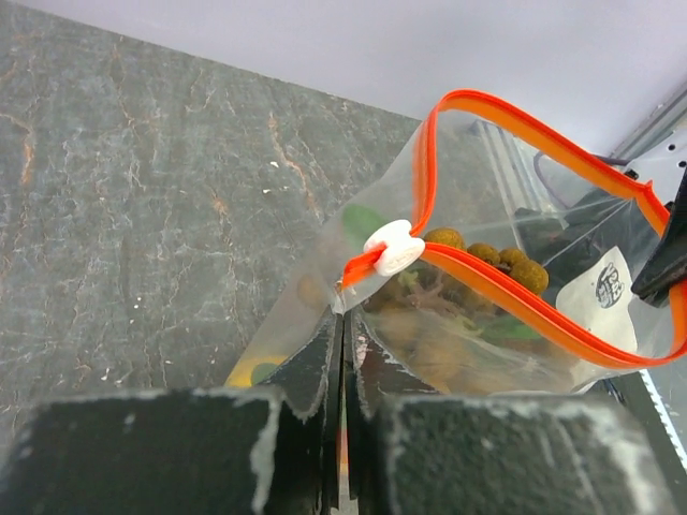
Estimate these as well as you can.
In camera coordinates, the spot at pixel (224, 44) has a depth of 590 mm.
Weighing the spot at pixel (313, 30) against the spot at pixel (83, 100) for camera distance, the nearer is the spot at pixel (83, 100).
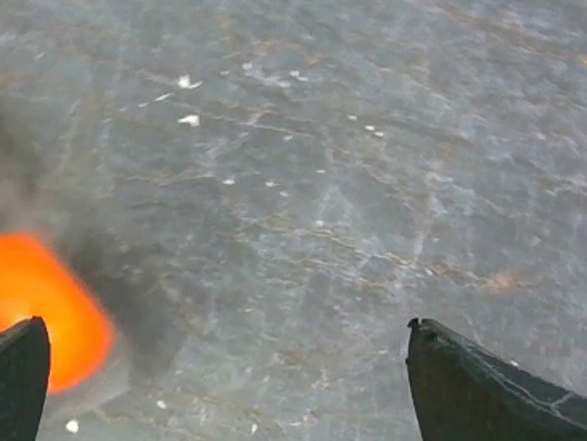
In camera coordinates, the spot at pixel (184, 337) has a depth of 383 mm.
